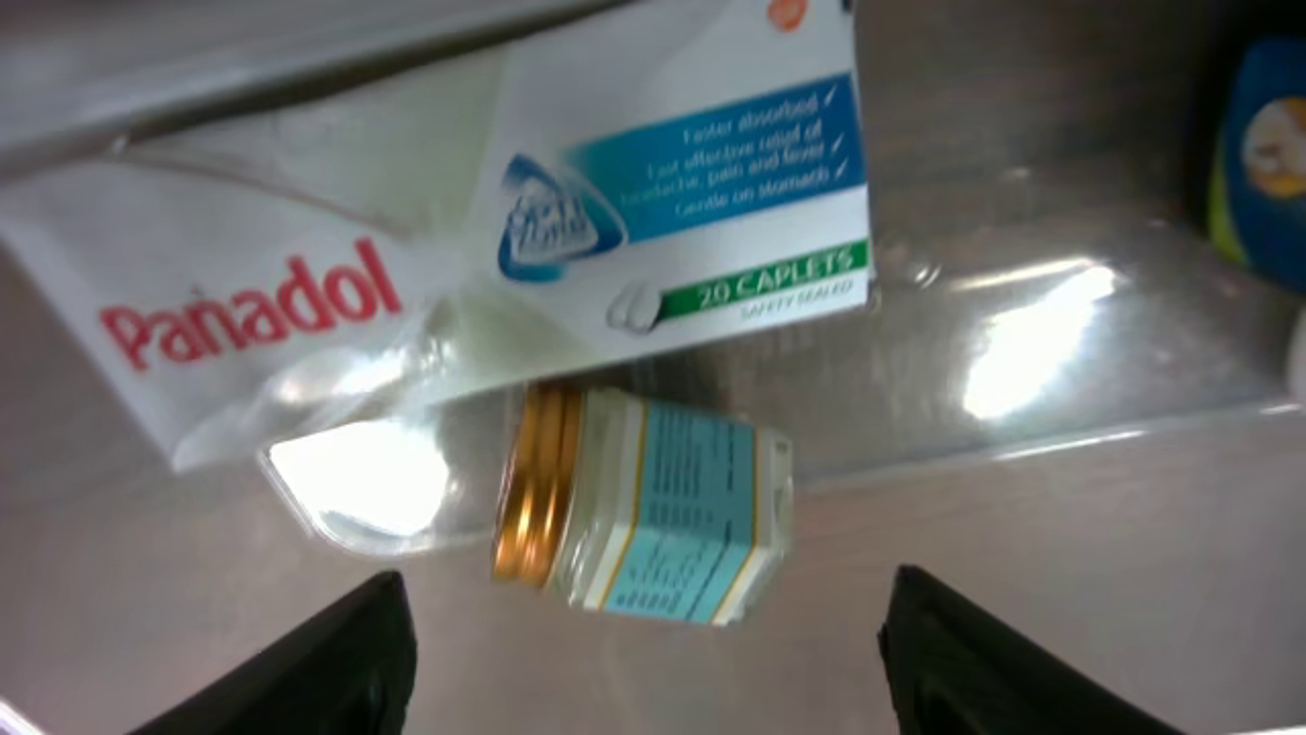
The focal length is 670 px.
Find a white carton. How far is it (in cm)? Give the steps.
Location: (564, 205)
Edges: (63, 320), (858, 127)
Size in pixels = sqrt((858 - 63)^2 + (320 - 127)^2) = 818 px
Real size ≈ 11.9 cm
Depth = focal length * real size / size in pixels = 670 * 11.9 / 818 = 9.7 cm
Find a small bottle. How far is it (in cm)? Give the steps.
Location: (645, 497)
Edges: (504, 476), (789, 546)
Size in pixels = sqrt((789 - 504)^2 + (546 - 476)^2) = 293 px
Real size ≈ 5.2 cm
Depth = focal length * real size / size in pixels = 670 * 5.2 / 293 = 11.9 cm
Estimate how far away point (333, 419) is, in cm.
11.0
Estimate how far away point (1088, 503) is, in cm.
16.7
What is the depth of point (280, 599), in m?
0.185
